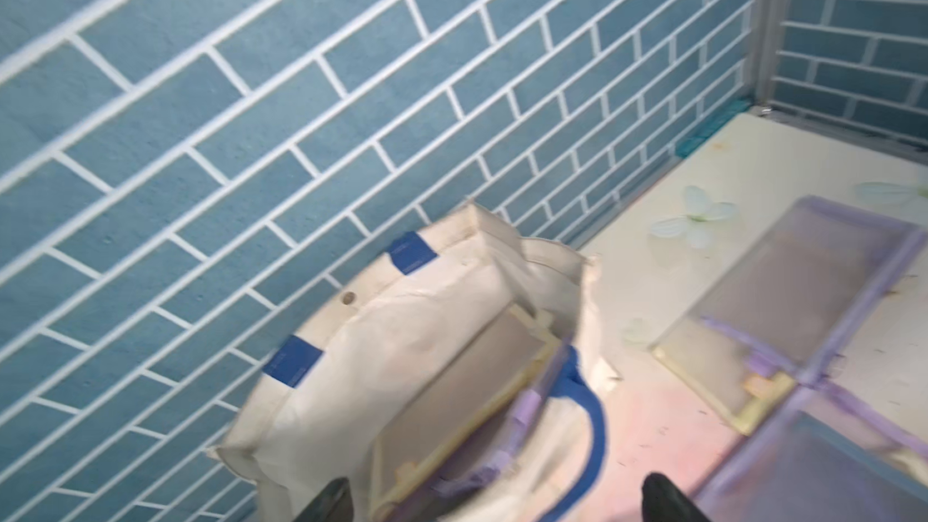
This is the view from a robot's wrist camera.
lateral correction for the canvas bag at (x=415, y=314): Left
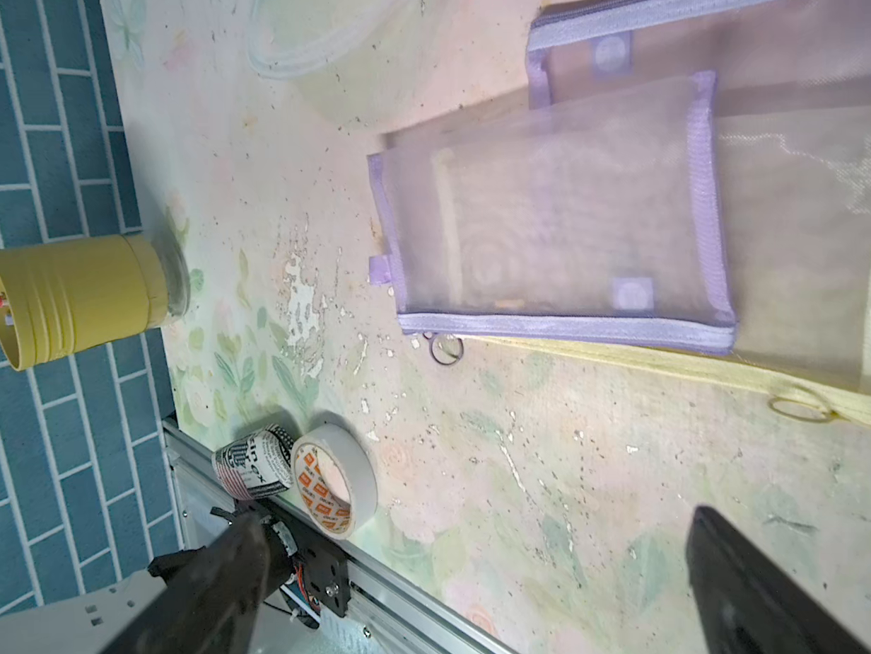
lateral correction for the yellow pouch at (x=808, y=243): Right
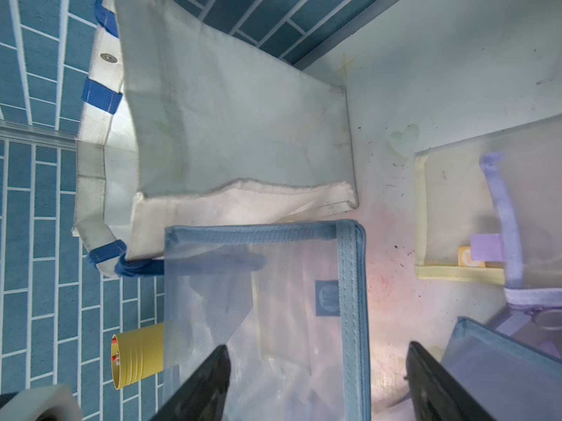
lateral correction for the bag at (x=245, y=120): Left
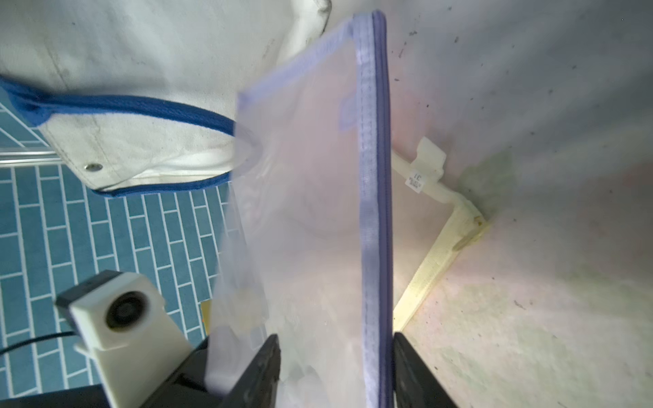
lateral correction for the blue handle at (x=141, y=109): Left
